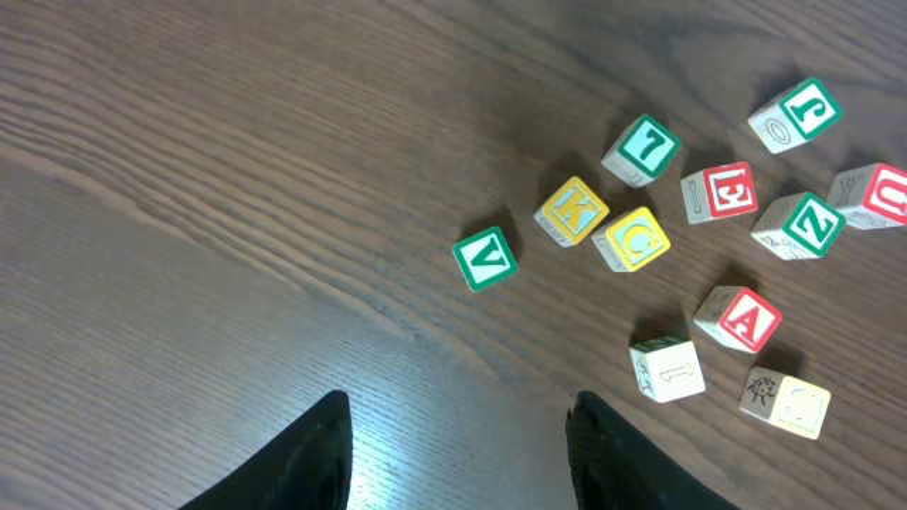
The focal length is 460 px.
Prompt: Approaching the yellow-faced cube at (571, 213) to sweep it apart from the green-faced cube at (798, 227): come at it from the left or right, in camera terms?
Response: Right

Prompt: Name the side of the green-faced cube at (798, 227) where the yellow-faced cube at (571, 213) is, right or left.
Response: Left

